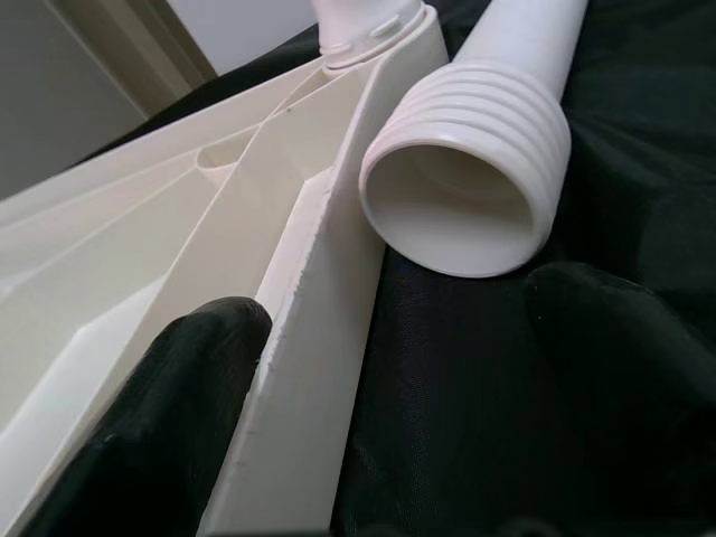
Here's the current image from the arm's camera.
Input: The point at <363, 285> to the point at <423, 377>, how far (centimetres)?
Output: My estimate is 3.1 centimeters.
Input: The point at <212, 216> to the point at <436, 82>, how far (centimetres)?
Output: My estimate is 10.6 centimeters.
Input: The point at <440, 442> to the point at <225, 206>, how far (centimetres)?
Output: My estimate is 13.1 centimeters.
